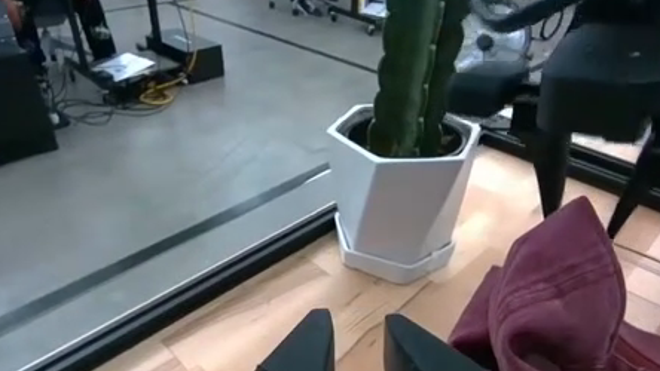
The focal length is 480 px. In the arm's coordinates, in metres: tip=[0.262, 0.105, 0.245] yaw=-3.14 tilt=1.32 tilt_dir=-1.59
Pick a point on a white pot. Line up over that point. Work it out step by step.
White pot: pixel (400, 193)
Where the gripper would land: below the image
Offset right in the image ≈ 0.070 m
Offset up in the image ≈ 0.305 m
Image right, in the arm's axes = (cos(yaw), sin(yaw)) = (cos(-3.14), sin(-3.14)) = (-1.000, -0.002)
Image up, in the arm's axes = (-sin(yaw), cos(yaw)) = (0.002, -1.000)
Move = offset right × image right + offset up × image up = 0.070 × (-1.000, -0.002) + 0.305 × (0.002, -1.000) = (-0.069, -0.305) m
Goal = tip + move = (0.262, 0.105) + (-0.069, -0.305) = (0.193, -0.200) m
Length of the move = √((-0.069)² + (-0.305)²) = 0.313 m
Lined up already (within 0.02 m)? 0.313 ≥ 0.02, so no
